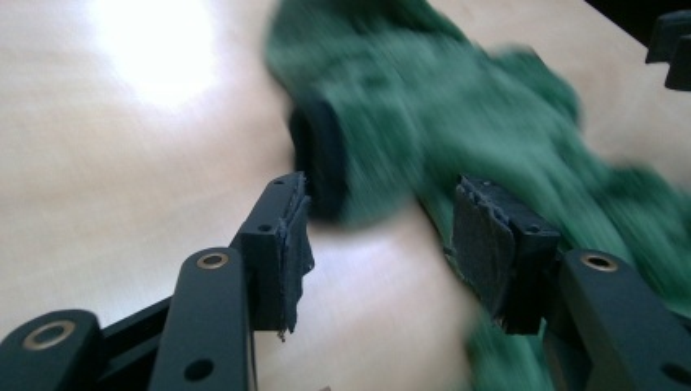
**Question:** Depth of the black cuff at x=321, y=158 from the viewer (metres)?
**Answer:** Around 0.134 metres

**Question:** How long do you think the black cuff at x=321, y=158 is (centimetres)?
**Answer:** Around 5.1 centimetres

